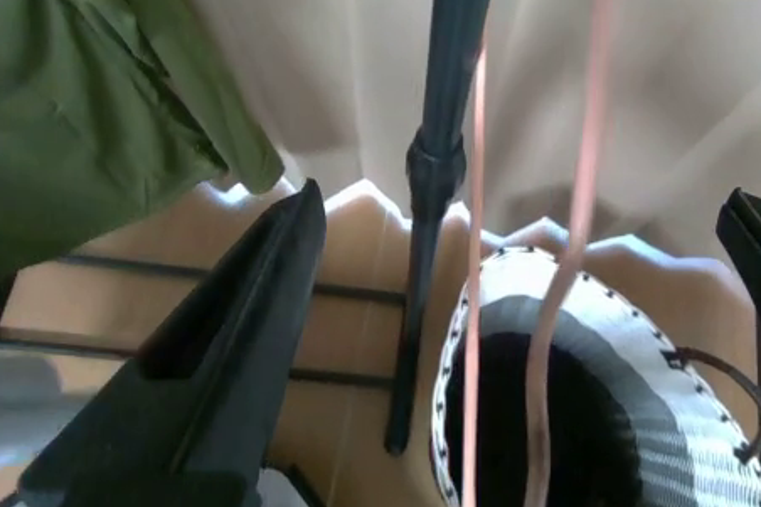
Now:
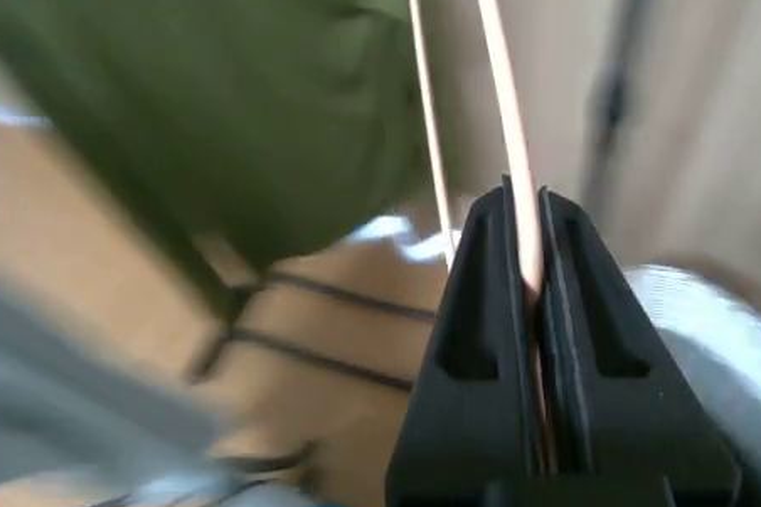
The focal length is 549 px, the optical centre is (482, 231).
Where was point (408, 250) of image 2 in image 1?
[226, 196]
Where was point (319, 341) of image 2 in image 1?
[121, 329]
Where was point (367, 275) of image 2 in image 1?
[170, 236]
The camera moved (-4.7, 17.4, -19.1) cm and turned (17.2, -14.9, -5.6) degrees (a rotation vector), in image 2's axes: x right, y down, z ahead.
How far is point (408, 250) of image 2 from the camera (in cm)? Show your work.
In image 1: (226, 196)
Lens distortion: small
Corrected for the turn = (226, 196) rotated by (-17.2, 14.9, 5.6) degrees = (378, 343)
Parallax in y = 343 − 250 = 93 px
Pixels from centre = 343 − 231 = 112 px
Depth = (focal length × move down − pixels from centre × move ahead) ÷ parallax = (549 × 17.4 − 112 × (-19.1)) ÷ 93 = (9552.6 − (-2139.2)) ÷ 93 = 11691.8 ÷ 93 = 125.7 cm
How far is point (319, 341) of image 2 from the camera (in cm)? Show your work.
In image 1: (121, 329)
Lens distortion: small
Corrected for the turn = (121, 329) rotated by (-17.2, 14.9, 5.6) degrees = (263, 460)
Parallax in y = 460 − 341 = 119 px
Pixels from centre = 460 − 231 = 229 px
Depth = (focal length × move down − pixels from centre × move ahead) ÷ parallax = (549 × 17.4 − 229 × (-19.1)) ÷ 119 = (9552.6 − (-4373.9)) ÷ 119 = 13926.5 ÷ 119 = 117.0 cm
